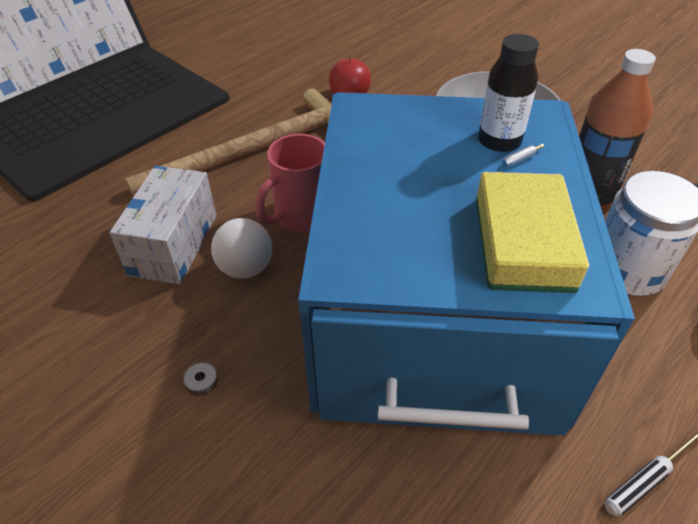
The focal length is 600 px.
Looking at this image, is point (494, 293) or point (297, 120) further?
point (297, 120)

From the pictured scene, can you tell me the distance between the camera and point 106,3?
3.155 feet

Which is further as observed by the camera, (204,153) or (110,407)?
(204,153)

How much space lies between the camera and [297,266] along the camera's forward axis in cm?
69.4

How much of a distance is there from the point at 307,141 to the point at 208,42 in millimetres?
461

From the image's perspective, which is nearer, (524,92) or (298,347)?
(524,92)

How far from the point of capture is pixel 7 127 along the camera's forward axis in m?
0.864

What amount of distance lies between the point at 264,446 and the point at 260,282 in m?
0.197

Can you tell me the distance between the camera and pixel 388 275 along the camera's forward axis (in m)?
0.461

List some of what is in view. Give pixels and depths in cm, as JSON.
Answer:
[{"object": "hammer", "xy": [249, 141], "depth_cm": 81.9}, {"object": "laptop", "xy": [85, 91], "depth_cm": 92.4}, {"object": "sponge", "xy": [530, 233], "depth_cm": 44.6}, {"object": "ball", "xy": [242, 248], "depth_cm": 63.5}]

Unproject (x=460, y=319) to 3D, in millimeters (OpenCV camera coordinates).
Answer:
(82, 42, 443)

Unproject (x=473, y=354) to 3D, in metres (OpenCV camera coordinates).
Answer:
(0.095, 0.070, 0.458)

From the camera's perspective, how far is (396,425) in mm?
559

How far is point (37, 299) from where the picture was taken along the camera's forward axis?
2.178ft

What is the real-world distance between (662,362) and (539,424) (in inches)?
6.66

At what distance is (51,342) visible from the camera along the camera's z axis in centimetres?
62.4

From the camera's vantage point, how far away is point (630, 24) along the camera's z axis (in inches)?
42.80

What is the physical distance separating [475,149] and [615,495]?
0.324m
